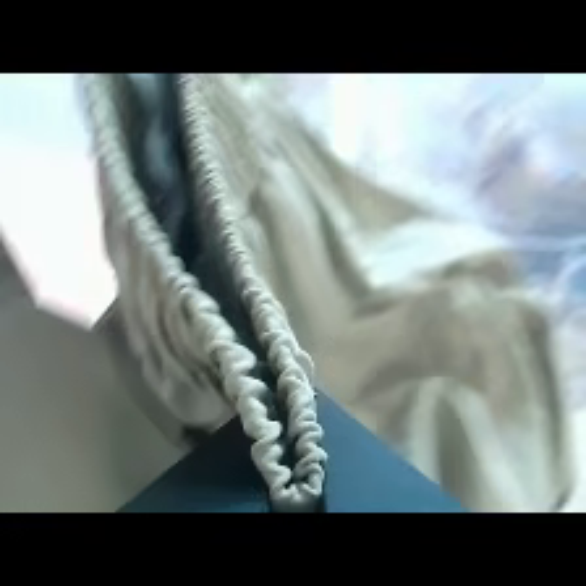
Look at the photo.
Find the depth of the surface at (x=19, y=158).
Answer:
Roughly 30.1 cm from the viewpoint.
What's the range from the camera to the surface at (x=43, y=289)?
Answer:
Looks like 29.7 cm.
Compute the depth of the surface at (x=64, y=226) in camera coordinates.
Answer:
About 30.8 cm from the camera.
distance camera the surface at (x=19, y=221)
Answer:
It's roughly 29.6 cm from the lens.
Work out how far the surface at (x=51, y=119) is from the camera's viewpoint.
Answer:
31.4 cm, roughly.
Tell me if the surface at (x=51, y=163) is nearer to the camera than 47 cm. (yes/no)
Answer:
yes
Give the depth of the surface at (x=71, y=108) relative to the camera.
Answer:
It's about 32.1 cm away.
